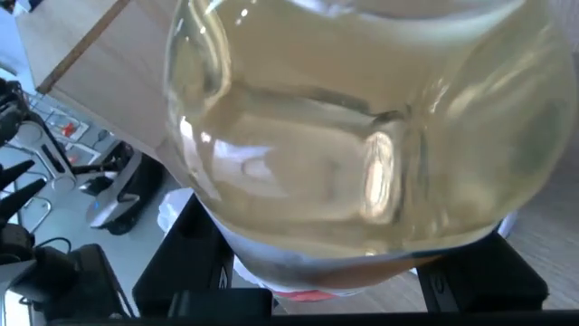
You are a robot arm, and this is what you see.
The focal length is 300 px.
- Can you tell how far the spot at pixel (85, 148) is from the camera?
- Around 223.5 cm.
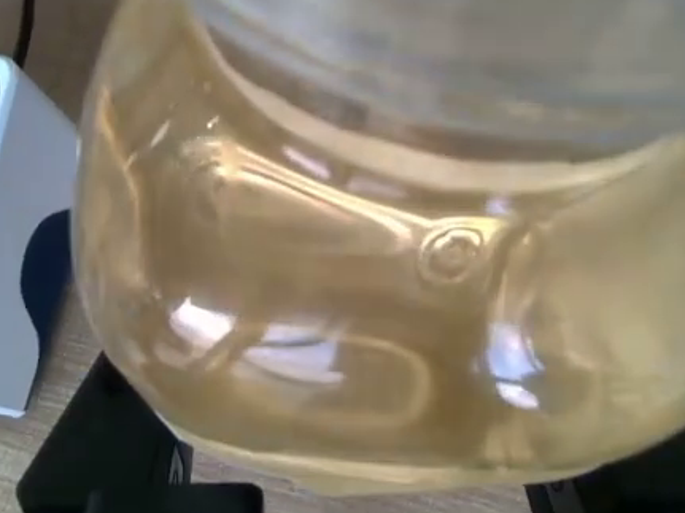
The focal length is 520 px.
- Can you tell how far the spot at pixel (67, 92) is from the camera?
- Around 22.2 cm.
